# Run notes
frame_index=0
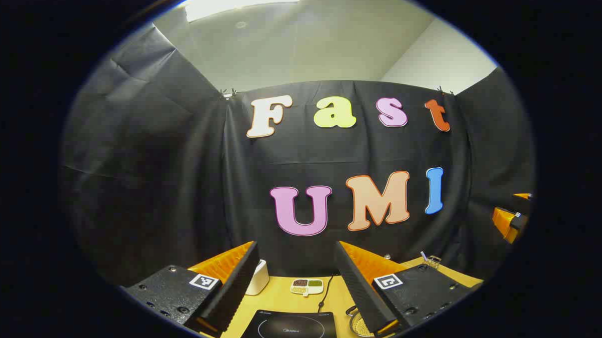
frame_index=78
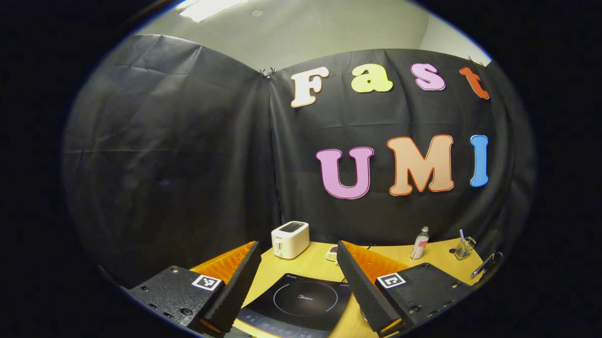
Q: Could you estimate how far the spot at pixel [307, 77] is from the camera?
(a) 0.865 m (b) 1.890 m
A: (a) 0.865 m
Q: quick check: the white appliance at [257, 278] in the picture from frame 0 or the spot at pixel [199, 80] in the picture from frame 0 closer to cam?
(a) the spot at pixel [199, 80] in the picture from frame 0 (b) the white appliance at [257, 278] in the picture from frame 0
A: (b) the white appliance at [257, 278] in the picture from frame 0
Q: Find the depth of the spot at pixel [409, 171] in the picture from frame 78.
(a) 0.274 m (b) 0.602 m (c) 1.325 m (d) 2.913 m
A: (b) 0.602 m
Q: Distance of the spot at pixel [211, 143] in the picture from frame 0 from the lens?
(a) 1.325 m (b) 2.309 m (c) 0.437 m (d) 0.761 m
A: (d) 0.761 m
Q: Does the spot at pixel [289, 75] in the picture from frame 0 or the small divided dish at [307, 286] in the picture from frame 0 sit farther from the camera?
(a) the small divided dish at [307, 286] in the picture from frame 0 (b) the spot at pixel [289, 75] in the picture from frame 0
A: (b) the spot at pixel [289, 75] in the picture from frame 0
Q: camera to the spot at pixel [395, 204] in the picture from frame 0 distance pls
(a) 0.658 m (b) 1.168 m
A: (a) 0.658 m
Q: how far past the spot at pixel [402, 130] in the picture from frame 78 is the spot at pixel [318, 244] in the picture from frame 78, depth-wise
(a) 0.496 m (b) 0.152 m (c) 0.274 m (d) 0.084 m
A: (b) 0.152 m
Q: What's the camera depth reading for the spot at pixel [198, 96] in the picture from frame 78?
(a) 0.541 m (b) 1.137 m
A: (a) 0.541 m
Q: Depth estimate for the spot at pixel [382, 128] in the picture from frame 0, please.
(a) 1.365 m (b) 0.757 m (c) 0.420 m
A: (b) 0.757 m
